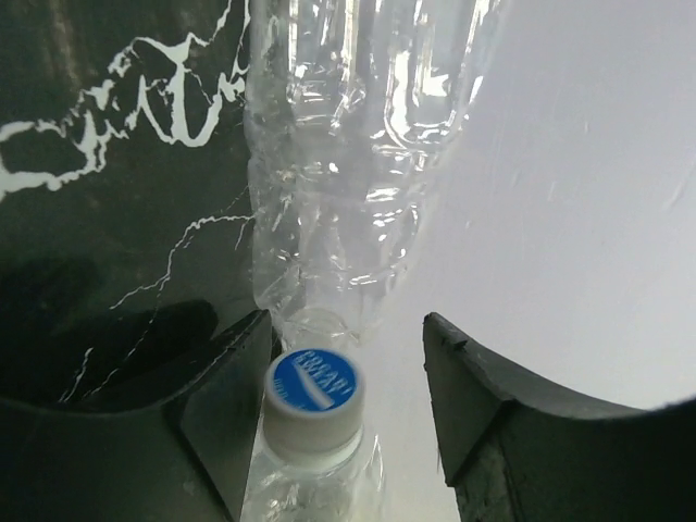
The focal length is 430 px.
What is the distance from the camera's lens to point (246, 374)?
11.7cm

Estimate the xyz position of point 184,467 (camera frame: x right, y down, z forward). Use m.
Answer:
(-0.030, 0.036, 0.075)

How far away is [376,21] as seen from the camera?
0.495 ft

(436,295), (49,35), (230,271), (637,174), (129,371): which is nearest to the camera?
(49,35)

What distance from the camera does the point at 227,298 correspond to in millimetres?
143

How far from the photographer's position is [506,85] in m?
0.156

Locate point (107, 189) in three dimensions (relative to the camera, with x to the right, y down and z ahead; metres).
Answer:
(-0.047, -0.015, 0.082)

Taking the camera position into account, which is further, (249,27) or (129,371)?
(249,27)

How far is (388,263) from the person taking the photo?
21.6 centimetres

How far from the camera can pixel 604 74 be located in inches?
5.76

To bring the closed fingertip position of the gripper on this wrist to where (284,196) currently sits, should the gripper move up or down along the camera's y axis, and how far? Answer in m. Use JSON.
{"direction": "up", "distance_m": 0.044}

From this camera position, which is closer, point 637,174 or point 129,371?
point 129,371

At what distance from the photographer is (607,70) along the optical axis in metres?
0.145

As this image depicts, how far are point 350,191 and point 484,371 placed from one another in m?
0.101

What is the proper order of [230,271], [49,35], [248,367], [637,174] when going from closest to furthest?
[49,35], [248,367], [230,271], [637,174]

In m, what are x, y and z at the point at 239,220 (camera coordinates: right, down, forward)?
(-0.037, -0.015, 0.144)

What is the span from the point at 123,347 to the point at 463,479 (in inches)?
3.18

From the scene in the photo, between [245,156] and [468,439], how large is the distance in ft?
0.351

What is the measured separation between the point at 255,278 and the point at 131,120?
86mm

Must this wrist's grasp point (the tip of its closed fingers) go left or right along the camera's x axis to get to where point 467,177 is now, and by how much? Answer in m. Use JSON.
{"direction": "right", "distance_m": 0.052}

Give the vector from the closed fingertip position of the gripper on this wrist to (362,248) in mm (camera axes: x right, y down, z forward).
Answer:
(8, -27, 45)

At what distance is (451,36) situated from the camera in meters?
0.150

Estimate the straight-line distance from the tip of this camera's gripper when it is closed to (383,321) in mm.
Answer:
96

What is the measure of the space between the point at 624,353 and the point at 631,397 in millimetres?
35

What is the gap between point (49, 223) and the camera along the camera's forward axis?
70mm

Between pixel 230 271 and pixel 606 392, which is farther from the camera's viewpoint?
pixel 606 392

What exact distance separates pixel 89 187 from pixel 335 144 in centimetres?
9.4
